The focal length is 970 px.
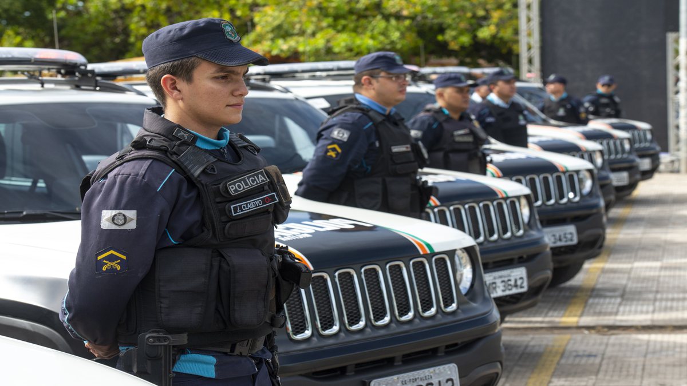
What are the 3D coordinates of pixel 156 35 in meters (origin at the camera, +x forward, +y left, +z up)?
(2.59, 0.50, 0.42)

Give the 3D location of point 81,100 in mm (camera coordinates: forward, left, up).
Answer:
(4613, 1241, 437)

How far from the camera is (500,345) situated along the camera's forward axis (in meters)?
4.31

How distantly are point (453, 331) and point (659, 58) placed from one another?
61.9 feet

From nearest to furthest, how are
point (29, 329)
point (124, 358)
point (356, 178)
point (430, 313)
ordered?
point (124, 358), point (29, 329), point (430, 313), point (356, 178)

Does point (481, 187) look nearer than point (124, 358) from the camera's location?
No

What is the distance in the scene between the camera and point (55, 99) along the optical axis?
4539mm

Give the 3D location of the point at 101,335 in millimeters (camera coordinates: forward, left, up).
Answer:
(2488, 618, -366)

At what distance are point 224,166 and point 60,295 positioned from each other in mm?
927

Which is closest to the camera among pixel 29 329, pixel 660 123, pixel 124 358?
pixel 124 358

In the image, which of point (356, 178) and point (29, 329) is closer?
point (29, 329)

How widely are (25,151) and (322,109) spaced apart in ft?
12.3

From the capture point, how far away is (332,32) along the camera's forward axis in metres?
21.5

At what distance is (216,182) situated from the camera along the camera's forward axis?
250 cm

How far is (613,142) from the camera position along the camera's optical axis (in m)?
13.1

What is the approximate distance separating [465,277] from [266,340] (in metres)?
1.82

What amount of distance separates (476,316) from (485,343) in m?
0.12

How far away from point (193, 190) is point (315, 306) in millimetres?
1309

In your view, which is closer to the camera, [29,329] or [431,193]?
[29,329]

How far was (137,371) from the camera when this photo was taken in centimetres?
250

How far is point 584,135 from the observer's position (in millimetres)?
12617

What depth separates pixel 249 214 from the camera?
100 inches

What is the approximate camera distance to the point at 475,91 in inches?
436
